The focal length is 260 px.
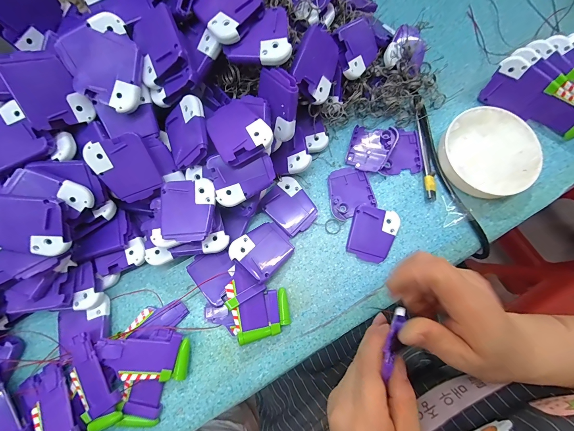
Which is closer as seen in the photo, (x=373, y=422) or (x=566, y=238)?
(x=373, y=422)

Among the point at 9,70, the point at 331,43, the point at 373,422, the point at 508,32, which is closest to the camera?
the point at 373,422

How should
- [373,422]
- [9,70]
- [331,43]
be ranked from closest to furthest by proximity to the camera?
[373,422]
[9,70]
[331,43]

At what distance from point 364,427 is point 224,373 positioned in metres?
0.15

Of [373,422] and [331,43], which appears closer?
[373,422]

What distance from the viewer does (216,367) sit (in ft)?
0.91

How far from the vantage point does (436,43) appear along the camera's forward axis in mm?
361

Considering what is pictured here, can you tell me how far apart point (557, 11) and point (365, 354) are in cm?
53.1

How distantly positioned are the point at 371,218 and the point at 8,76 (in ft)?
1.17

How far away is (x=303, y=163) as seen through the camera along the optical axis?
0.30 metres

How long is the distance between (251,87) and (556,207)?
4.256 feet

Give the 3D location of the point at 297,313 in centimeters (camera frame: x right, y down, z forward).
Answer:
(1.2, 10.7, 28.9)

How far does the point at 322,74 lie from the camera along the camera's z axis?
10.96 inches

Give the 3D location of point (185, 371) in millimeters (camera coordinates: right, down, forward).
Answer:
(-104, 160, 270)

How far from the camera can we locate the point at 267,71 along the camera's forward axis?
0.819 feet

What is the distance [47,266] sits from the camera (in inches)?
9.49

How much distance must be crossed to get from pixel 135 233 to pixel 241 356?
0.17 metres

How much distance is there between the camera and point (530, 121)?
0.33 m

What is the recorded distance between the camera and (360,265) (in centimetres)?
29.9

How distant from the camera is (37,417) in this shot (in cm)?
25.2

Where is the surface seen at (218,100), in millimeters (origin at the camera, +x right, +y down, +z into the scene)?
(-74, -123, 282)

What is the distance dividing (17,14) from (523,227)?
4.975ft

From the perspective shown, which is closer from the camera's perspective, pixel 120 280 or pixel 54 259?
pixel 54 259
